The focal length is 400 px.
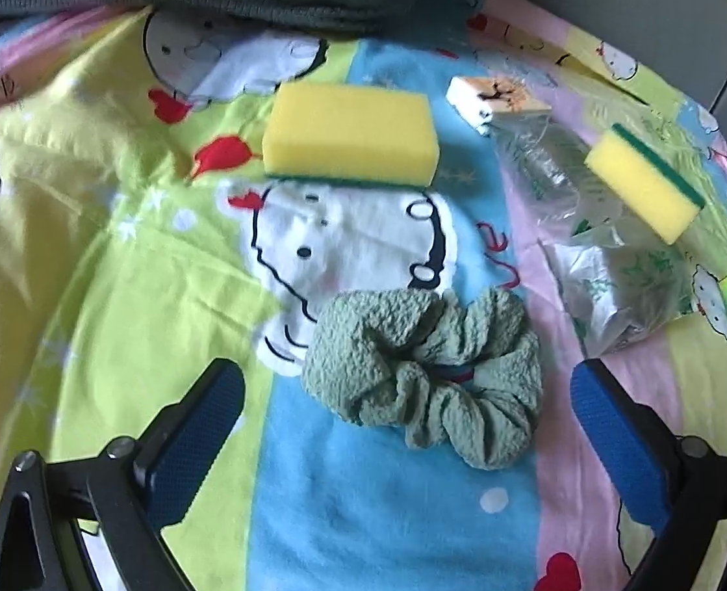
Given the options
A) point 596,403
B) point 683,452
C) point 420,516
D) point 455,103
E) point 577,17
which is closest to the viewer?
point 683,452

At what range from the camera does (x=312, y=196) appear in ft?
0.678

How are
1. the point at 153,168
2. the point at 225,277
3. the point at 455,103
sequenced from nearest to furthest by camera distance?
the point at 225,277 → the point at 153,168 → the point at 455,103

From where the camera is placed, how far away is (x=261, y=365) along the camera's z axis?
6.24 inches

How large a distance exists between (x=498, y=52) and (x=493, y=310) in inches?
15.27

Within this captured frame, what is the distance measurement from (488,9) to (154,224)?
1.504 ft

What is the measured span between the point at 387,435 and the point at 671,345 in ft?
0.664

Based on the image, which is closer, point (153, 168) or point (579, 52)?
point (153, 168)

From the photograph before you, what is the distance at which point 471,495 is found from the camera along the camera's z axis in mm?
147

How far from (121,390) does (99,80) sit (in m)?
0.192

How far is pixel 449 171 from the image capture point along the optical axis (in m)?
0.240

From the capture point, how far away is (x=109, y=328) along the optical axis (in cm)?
15.7

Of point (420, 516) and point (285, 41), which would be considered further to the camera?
point (285, 41)

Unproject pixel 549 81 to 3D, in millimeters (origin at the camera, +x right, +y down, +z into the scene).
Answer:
(209, -241, 369)

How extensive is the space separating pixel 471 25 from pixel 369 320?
0.454m

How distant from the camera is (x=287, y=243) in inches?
7.17

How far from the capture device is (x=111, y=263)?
0.565 ft

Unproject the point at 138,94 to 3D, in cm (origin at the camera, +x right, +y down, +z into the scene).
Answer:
(-15.5, -12.5, 20.9)

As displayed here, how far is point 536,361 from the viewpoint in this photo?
0.163 m

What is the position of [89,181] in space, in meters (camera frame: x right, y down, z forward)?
(-0.157, -0.057, 0.179)

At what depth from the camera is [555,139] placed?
201 millimetres

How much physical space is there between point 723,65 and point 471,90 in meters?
0.585

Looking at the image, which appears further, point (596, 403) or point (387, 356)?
point (387, 356)
